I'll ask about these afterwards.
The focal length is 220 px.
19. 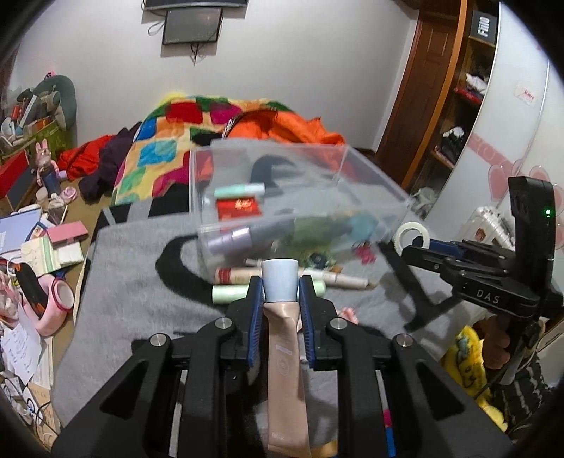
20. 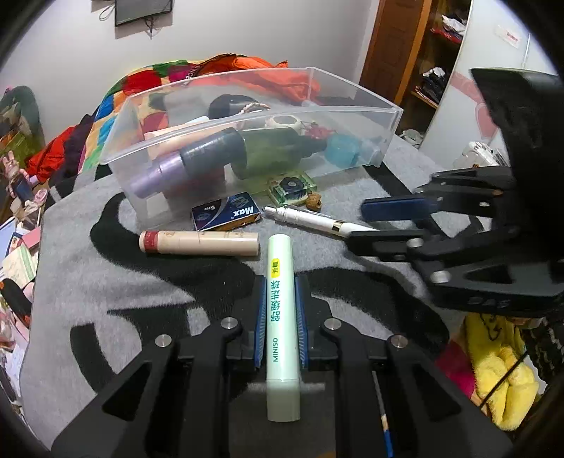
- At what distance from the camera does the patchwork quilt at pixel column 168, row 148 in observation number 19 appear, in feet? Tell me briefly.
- About 1.9 ft.
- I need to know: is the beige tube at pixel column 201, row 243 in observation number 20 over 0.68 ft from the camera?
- nope
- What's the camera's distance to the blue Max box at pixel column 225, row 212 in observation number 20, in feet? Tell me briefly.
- About 0.5 ft from the camera.
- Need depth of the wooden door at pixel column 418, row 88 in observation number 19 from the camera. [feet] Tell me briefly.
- Looks like 5.0 ft.
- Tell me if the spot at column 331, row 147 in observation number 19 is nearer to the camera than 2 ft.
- yep
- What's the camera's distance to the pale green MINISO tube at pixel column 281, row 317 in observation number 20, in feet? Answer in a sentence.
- That's 0.3 ft.
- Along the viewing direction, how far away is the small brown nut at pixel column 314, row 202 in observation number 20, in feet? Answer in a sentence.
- Its depth is about 0.5 ft.
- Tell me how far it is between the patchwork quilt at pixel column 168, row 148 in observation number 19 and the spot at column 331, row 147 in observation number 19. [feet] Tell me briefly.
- ~1.7 ft
